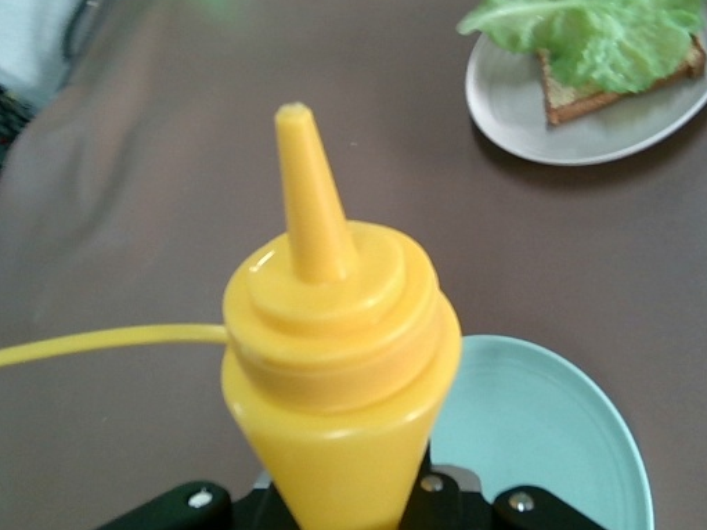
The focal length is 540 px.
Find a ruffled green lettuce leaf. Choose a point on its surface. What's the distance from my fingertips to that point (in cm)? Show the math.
Where the fingertips would meet: at (380, 445), depth ≈ 16.4 cm
Ruffled green lettuce leaf: at (606, 6), depth ≈ 38.7 cm
Ahead = object depth − fingertip depth = 38.7 − 16.4 = 22.3 cm
Right of the fingertips ≈ 15.0 cm
Down from the fingertips ≈ -23.7 cm
Distance = √(ahead² + right² + down²) = √(22.3² + 15.0² + (-23.7)²) = 35.8 cm
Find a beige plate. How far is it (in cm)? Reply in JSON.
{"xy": [523, 126], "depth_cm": 43.7}
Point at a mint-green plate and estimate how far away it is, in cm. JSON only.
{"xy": [551, 455], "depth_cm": 32.4}
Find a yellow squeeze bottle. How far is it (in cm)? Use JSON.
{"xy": [338, 331], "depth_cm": 8.1}
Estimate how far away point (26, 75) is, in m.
0.993
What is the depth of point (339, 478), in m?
0.091
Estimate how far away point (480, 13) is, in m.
0.414
